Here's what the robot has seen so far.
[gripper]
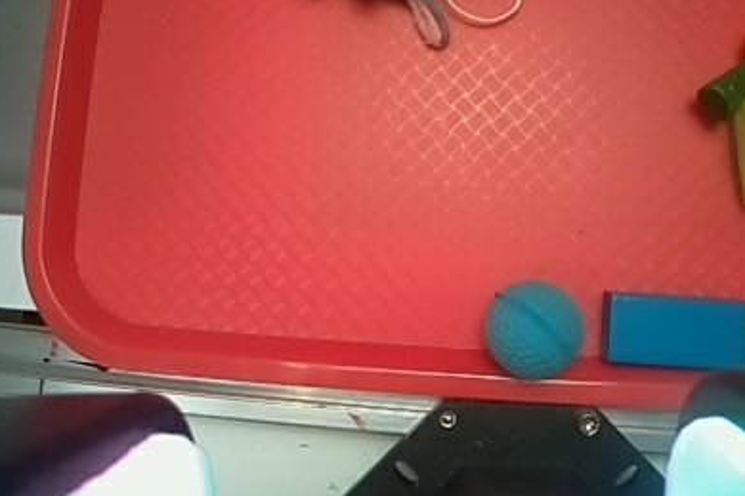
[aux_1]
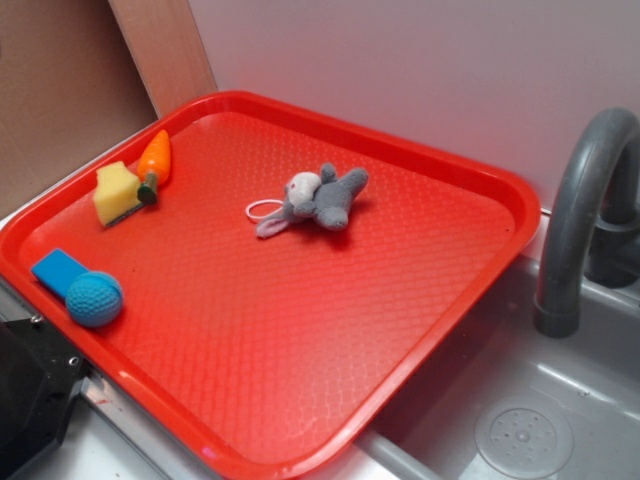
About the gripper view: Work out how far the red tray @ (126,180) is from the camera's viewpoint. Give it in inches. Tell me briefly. Measured from the camera, the red tray @ (126,180) is 11 inches away.
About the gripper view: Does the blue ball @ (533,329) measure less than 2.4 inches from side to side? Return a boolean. true
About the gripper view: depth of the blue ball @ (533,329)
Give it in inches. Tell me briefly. Looking through the camera, the blue ball @ (533,329) is about 9 inches away.
